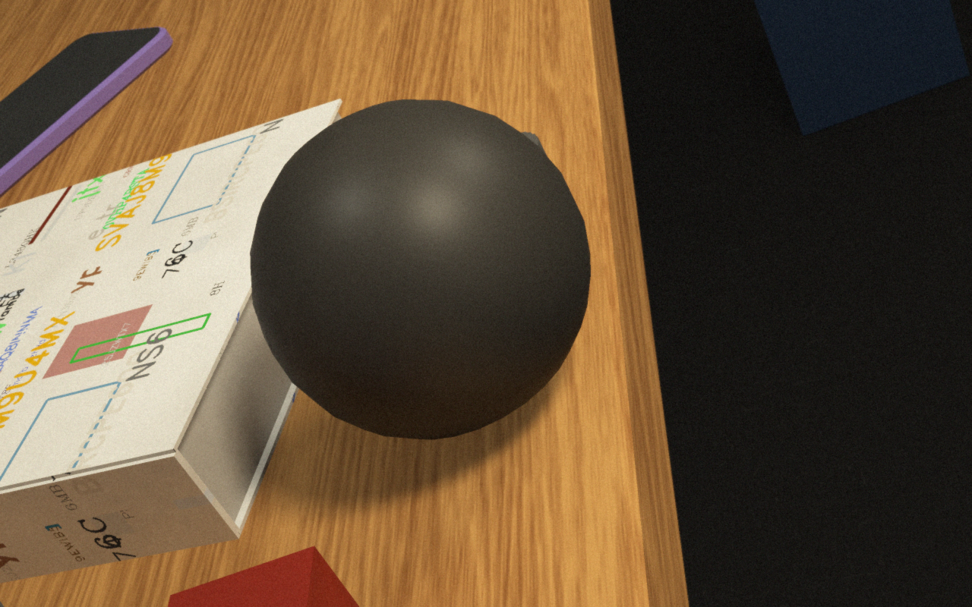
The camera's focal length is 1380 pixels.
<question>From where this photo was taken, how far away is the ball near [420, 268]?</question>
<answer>23.9 cm</answer>
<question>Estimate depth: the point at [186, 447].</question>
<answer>28.2 cm</answer>
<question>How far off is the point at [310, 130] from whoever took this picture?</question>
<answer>36.7 cm</answer>
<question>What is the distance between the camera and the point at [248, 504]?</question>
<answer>29.4 cm</answer>
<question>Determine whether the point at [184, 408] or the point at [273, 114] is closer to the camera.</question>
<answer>the point at [184, 408]</answer>
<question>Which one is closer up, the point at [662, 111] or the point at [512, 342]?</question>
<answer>the point at [512, 342]</answer>
